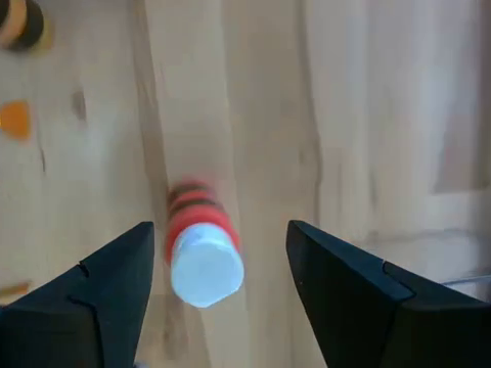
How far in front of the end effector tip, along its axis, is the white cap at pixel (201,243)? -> 0.6 cm
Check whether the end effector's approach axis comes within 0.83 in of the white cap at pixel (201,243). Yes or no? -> yes
